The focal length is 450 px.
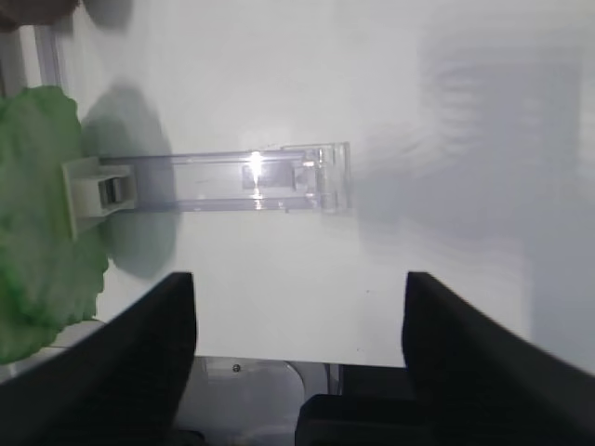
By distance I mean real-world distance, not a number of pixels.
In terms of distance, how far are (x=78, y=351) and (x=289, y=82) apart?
0.194 metres

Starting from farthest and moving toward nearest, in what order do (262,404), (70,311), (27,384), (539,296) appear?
(262,404) > (539,296) > (70,311) > (27,384)

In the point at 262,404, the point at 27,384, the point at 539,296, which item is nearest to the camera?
the point at 27,384

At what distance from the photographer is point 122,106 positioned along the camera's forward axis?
0.865 feet

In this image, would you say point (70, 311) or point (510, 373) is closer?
point (510, 373)

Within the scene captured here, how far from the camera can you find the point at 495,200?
24.5 cm

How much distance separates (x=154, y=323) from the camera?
0.092 metres

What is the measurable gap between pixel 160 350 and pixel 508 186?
8.15 inches

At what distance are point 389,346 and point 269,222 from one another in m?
0.103

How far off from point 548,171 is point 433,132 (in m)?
0.062

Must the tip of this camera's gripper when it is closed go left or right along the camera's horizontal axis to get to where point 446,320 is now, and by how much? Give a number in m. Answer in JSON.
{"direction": "right", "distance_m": 0.030}

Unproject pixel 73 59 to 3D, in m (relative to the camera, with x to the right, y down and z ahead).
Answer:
(-0.130, -0.085, 0.262)

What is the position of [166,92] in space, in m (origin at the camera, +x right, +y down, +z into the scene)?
(-0.076, -0.066, 0.258)

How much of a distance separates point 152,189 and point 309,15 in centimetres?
13.3

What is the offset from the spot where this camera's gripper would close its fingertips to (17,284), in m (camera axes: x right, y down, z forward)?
(-0.113, 0.005, 0.062)

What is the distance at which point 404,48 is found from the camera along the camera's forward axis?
235 mm

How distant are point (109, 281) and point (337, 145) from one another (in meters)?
0.167

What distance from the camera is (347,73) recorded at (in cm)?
24.2

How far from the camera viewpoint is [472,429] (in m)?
0.080

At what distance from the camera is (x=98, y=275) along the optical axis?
0.250 meters

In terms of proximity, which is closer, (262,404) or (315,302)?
(315,302)

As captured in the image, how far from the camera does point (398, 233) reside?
25.6 cm

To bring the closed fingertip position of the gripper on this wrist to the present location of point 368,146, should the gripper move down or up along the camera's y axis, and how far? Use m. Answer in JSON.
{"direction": "up", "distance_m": 0.059}

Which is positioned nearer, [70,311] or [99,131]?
[70,311]

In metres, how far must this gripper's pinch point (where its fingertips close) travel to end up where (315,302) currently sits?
0.153

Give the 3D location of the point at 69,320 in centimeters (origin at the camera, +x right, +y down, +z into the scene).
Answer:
(-11.0, 5.3, 21.8)

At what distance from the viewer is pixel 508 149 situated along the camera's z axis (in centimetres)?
23.9
